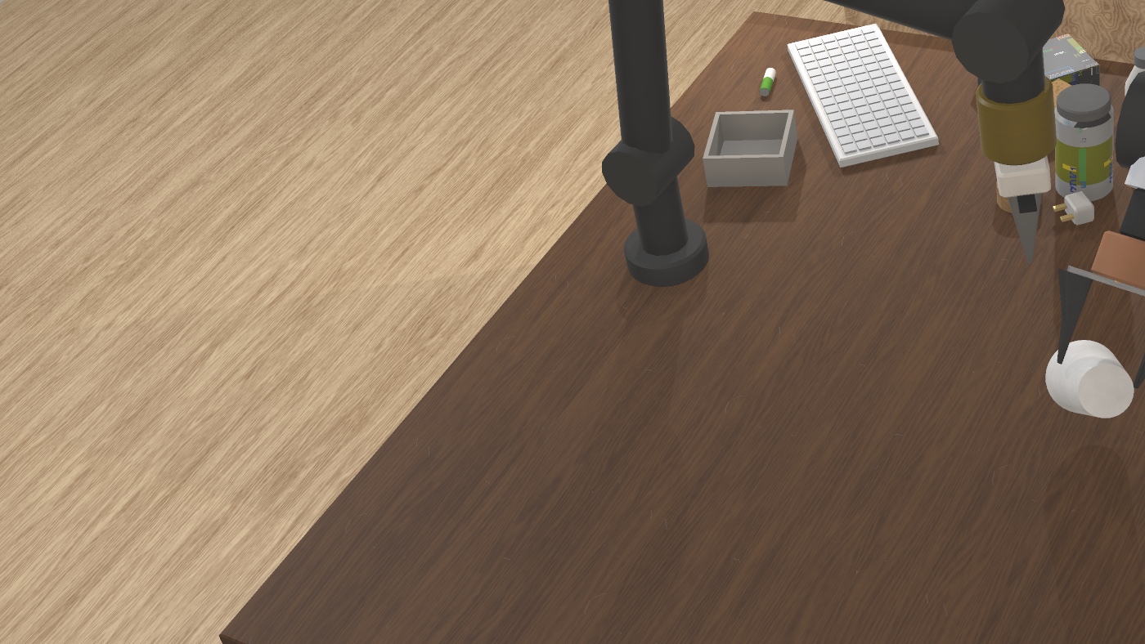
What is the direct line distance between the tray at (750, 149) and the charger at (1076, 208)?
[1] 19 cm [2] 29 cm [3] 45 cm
3
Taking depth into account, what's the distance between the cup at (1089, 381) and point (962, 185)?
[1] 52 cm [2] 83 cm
1
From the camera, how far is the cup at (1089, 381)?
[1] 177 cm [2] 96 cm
1
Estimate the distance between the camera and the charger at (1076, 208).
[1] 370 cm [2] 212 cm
2
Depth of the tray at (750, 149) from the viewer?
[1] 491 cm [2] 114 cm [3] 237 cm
3
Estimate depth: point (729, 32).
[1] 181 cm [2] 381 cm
2
